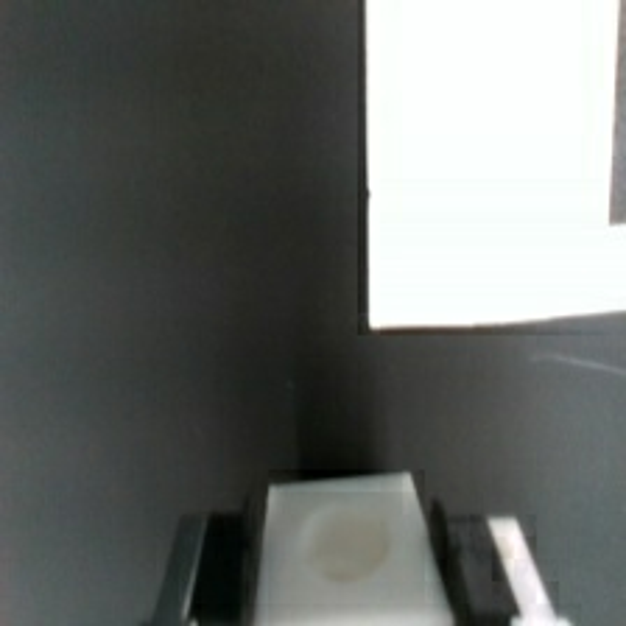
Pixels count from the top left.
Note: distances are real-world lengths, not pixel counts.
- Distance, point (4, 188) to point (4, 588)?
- 2.1 inches.
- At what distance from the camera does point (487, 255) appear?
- 3.8 inches.
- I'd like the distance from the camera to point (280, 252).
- 3.8 inches.
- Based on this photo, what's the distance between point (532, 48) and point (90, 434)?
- 4.2 inches.
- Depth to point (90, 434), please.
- 3.9 inches.
